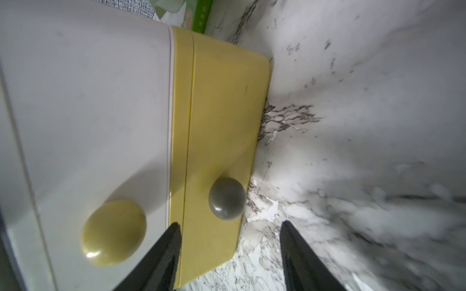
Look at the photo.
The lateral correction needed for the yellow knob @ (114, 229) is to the left.
